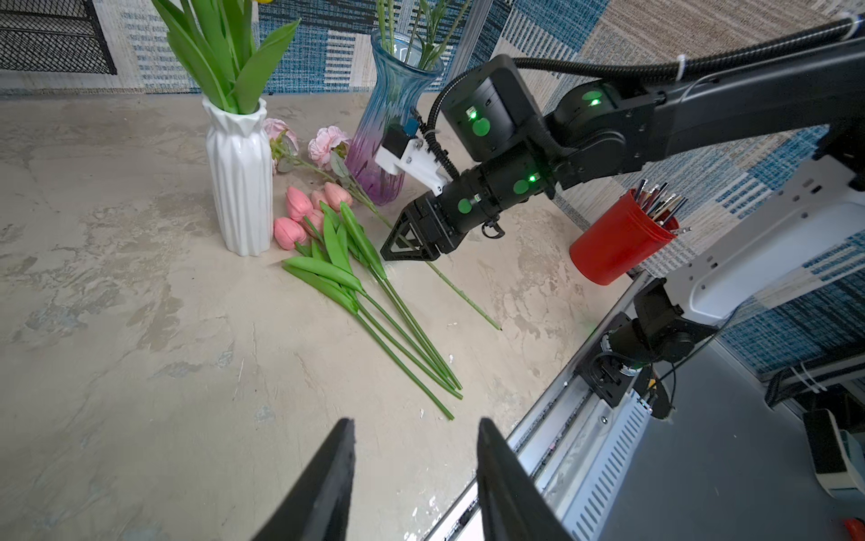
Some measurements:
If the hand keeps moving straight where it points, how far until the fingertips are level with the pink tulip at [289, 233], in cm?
30.6 centimeters
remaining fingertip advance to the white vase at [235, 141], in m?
0.232 meters
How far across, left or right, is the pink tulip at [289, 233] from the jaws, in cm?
Left by 16.7 centimeters
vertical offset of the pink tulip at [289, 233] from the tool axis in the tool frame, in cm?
Down by 5.9 centimeters
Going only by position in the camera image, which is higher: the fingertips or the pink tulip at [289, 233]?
The pink tulip at [289, 233]
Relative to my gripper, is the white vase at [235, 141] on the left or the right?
Left
